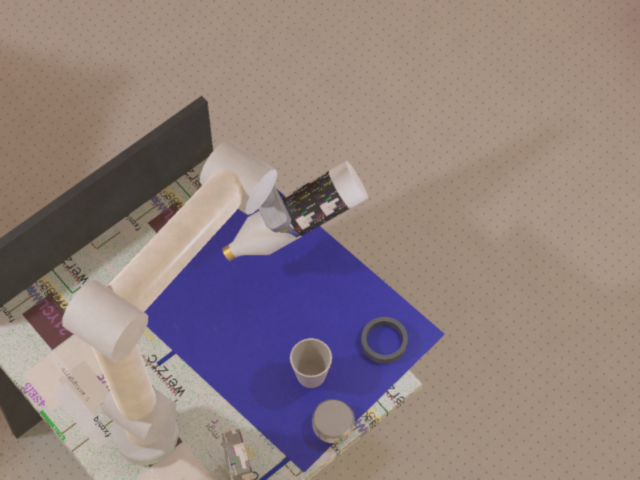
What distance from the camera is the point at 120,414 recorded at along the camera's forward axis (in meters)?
3.339

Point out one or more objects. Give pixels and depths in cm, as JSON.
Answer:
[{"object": "bottle", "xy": [302, 212], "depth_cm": 347.6}, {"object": "can", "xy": [333, 421], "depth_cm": 348.7}]

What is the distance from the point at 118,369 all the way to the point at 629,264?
1.775 meters

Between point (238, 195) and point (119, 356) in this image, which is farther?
point (238, 195)

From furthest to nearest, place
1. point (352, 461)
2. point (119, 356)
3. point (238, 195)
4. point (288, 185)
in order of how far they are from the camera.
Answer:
1. point (288, 185)
2. point (352, 461)
3. point (238, 195)
4. point (119, 356)

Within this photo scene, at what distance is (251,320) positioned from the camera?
362.4 cm

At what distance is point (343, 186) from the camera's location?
345.9cm

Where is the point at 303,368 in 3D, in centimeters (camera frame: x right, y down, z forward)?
(-3.4, 26.4, 357.1)

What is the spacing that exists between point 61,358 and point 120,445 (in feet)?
0.807

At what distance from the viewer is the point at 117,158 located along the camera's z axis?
139.55 inches

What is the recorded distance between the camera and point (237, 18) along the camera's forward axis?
474.2 cm

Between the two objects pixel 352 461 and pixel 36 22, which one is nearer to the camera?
pixel 352 461

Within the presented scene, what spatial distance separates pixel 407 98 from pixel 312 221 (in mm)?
1219

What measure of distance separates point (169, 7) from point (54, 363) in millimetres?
1482

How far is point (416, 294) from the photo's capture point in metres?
4.375

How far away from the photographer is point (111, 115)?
4607 millimetres

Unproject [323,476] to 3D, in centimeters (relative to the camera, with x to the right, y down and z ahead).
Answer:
(0.8, 56.7, 416.4)

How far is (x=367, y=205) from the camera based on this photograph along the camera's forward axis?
14.722ft
